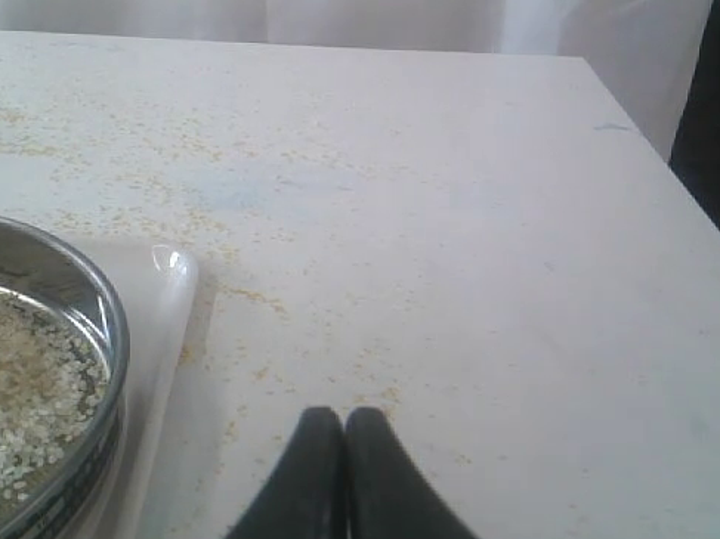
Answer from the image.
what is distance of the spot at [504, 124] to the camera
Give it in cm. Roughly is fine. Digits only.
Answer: 58
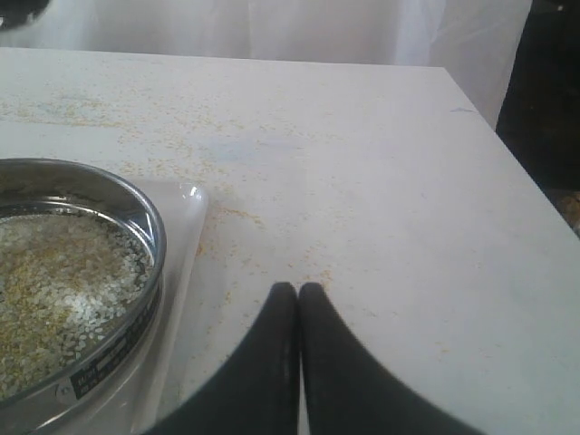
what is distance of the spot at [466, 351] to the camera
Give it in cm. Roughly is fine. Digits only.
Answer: 29
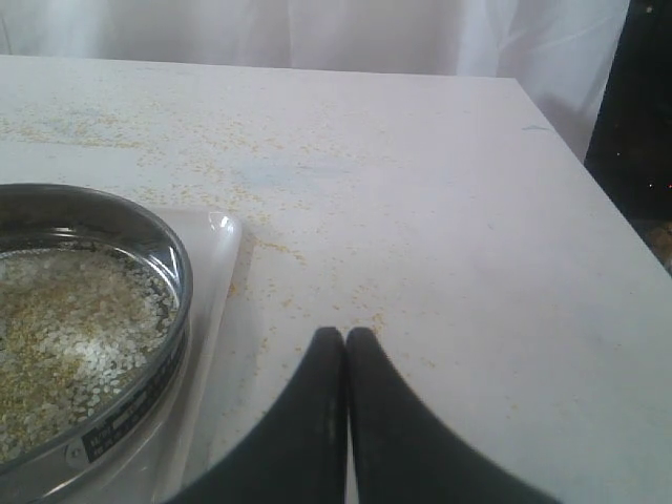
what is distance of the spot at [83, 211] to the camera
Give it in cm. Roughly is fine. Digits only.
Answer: 35
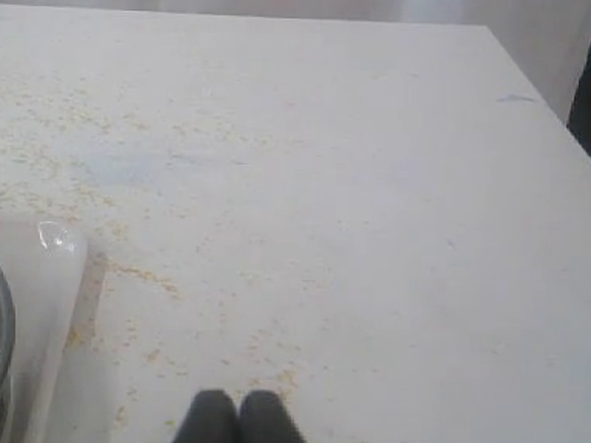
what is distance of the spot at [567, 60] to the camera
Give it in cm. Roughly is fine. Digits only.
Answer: 77
